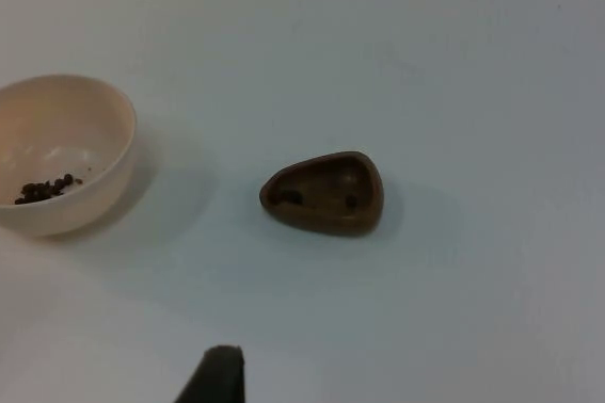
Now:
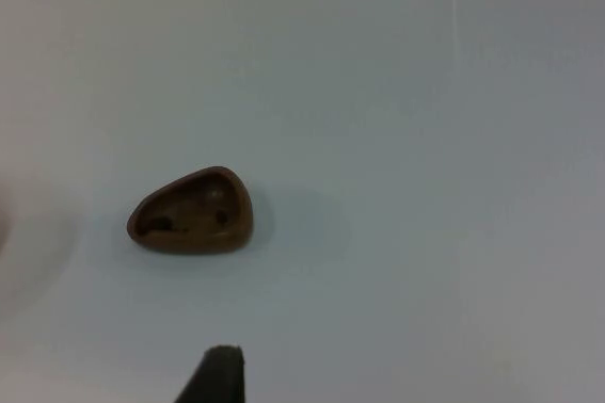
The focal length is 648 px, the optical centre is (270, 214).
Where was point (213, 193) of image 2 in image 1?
[347, 177]
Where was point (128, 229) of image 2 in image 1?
[261, 196]
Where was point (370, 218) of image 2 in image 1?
[503, 230]
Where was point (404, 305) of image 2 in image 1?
[524, 324]
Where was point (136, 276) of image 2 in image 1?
[260, 241]
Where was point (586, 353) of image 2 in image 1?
out of view
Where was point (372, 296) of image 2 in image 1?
[492, 309]
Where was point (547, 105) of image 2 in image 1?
out of view
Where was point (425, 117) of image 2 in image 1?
[580, 140]
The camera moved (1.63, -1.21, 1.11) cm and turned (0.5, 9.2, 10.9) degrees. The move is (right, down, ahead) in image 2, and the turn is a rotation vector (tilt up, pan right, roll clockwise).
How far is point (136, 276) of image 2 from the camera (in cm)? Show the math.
Same point in image 1: (260, 241)
Lens distortion: small
Corrected for the turn = (260, 241) rotated by (-0.5, -9.2, -10.9) degrees = (161, 259)
Shift in x = 161 - 136 = 25 px
Pixels from centre = 161 - 270 = -109 px
Depth = (focal length · move right - pixels from centre · move ahead) / shift = (648 · 1.63 - (-109) · 1.11) / 25 = (1056.24 - (-120.99)) / 25 = 1177.23 / 25 = 47.1 cm
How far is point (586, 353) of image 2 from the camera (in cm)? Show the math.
Same point in image 1: out of view, so can't triangulate
Depth by eye ≈ 41.8 cm
